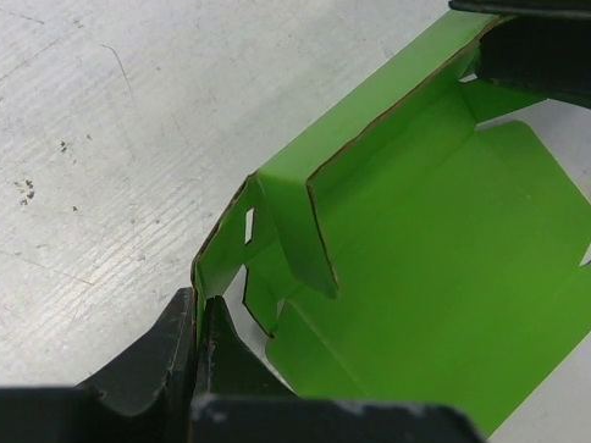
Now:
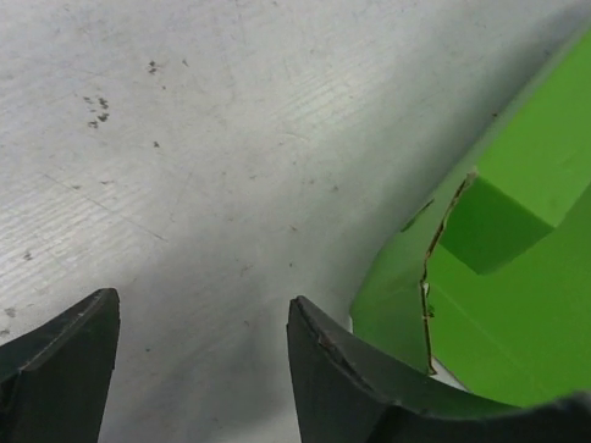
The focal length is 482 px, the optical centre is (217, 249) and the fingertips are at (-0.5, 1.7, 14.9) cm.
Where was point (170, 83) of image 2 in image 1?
[79, 157]
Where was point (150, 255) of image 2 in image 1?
[82, 298]
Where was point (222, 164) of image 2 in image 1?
[130, 214]
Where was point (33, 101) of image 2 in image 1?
out of view
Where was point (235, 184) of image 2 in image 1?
[143, 229]
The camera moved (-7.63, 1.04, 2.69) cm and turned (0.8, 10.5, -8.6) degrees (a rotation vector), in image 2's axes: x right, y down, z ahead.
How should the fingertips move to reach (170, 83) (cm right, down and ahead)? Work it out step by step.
Same point in image 1: (79, 157)
Lens distortion: small
With the camera's turn undone = (79, 157) rotated by (-0.8, -10.5, 8.6) degrees = (-6, 130)
Disparity in x = -6 - 170 = -176 px
Pixels from centre = -6 - 217 = -223 px
Depth = (focal length * move right - pixels from centre * move ahead) / disparity = (482 * (-7.63) - (-223) * 2.69) / (-176) = (-3677.66 - (-599.87)) / (-176) = -3077.79 / (-176) = 17.5 cm
Right of the camera = (x - centre x) * depth / focal length = (170 - 217) * 17.5 / 482 = -1.7 cm
Down from the camera = (y - centre y) * depth / focal length = (83 - 249) * 17.5 / 482 = -6.0 cm
Offset = (right, down, depth) - fingertips = (-1.7, -6.0, 17.5) - (-0.5, 1.7, 14.9) = (-1.2, -7.7, 2.6) cm
If I closed now, would that point be between the fingertips? no
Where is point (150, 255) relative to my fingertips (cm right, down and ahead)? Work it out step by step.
Same point in image 1: (82, 298)
Lens distortion: small
With the camera's turn undone = (82, 298) rotated by (-0.8, -10.5, 8.6) degrees = (-27, 279)
Disparity in x = -27 - 150 = -177 px
Pixels from centre = -27 - 217 = -244 px
Depth = (focal length * move right - pixels from centre * move ahead) / disparity = (482 * (-7.63) - (-244) * 2.69) / (-177) = (-3677.66 - (-656.36)) / (-177) = -3021.3 / (-177) = 17.1 cm
Right of the camera = (x - centre x) * depth / focal length = (150 - 217) * 17.1 / 482 = -2.4 cm
Down from the camera = (y - centre y) * depth / focal length = (255 - 249) * 17.1 / 482 = 0.2 cm
Offset = (right, down, depth) - fingertips = (-2.4, 0.2, 17.1) - (-0.5, 1.7, 14.9) = (-1.9, -1.5, 2.2) cm
If I closed now, would that point be between the fingertips? no
